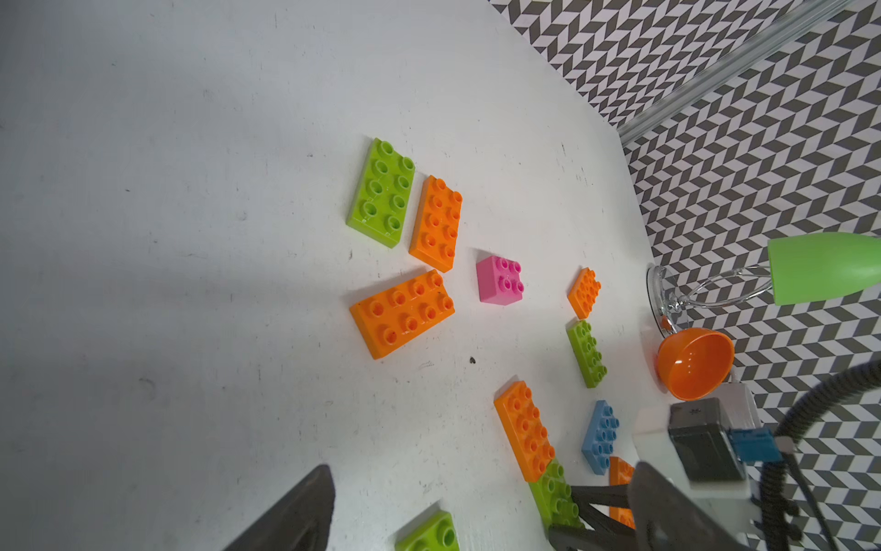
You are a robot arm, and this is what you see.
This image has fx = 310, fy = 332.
Input: How wide does the orange brick measure, in mm? Tell me briefly.
Output: roughly 32 mm
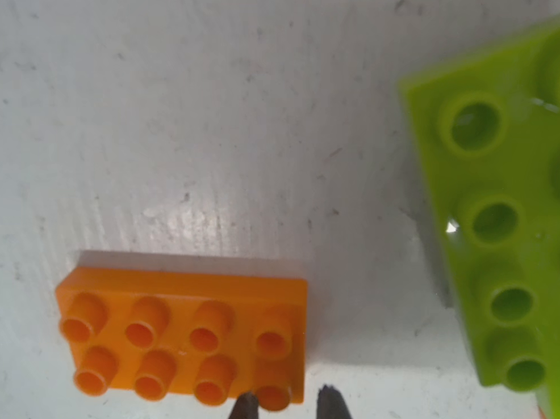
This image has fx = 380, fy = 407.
Input: How wide does the loose orange lego brick measure, in mm? Tell me briefly.
Output: roughly 32 mm
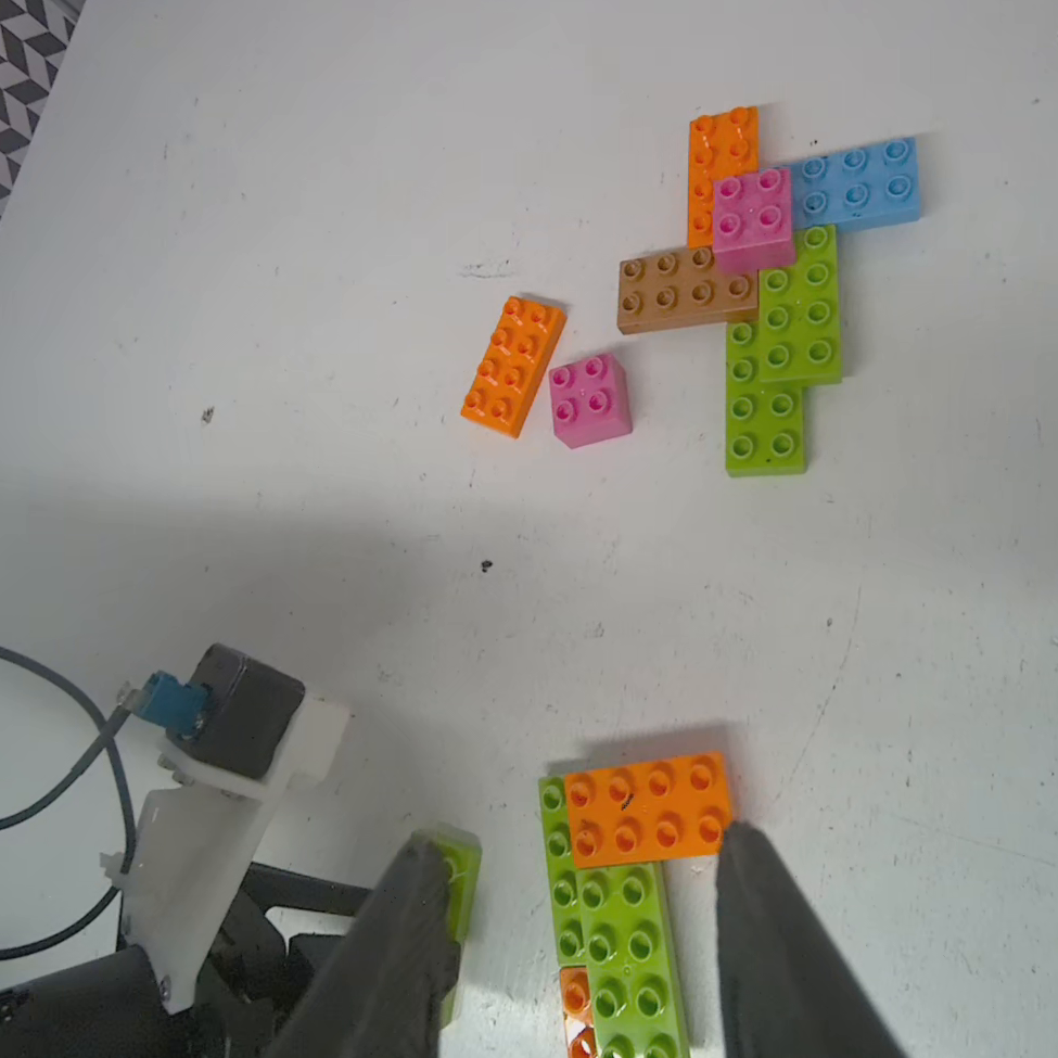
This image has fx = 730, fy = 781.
Input: How wide does the loose pink square measure, in mm? Tell me briefly.
Output: roughly 33 mm
